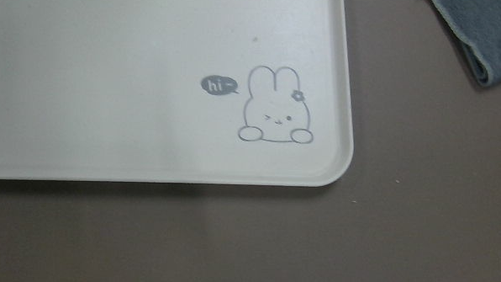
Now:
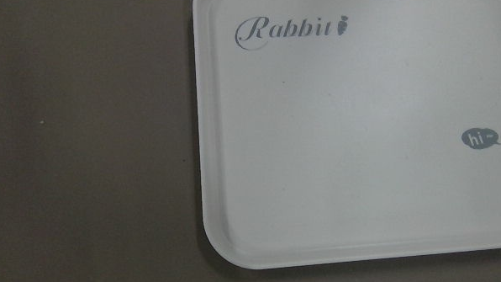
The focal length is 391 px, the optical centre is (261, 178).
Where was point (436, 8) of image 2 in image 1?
out of view
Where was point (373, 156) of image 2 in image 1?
[108, 89]
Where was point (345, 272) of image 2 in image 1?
[55, 193]
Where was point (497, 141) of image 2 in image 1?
[235, 90]
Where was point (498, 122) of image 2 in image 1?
[241, 73]
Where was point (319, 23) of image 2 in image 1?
out of view
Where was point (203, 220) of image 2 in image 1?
out of view
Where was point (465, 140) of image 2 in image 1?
[204, 85]
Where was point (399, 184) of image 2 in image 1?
[128, 118]
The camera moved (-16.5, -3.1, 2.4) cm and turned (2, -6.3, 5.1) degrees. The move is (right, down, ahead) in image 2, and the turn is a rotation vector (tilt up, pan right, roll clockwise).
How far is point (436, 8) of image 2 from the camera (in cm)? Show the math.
In image 1: out of view, so can't triangulate
Depth by eye: about 30.8 cm
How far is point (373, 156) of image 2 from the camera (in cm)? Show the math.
In image 1: (108, 89)
Lens distortion: small
Corrected for the turn = (108, 89) rotated by (-2, 6.3, -5.1) degrees = (150, 118)
Disparity in x = 150 - 373 = -223 px
Pixels from centre = 150 - 261 = -111 px
Depth = (focal length * move right - pixels from centre * move ahead) / disparity = (391 * (-16.5) - (-111) * 2.4) / (-223) = (-6451.5 - (-266.4)) / (-223) = -6185.1 / (-223) = 27.7 cm
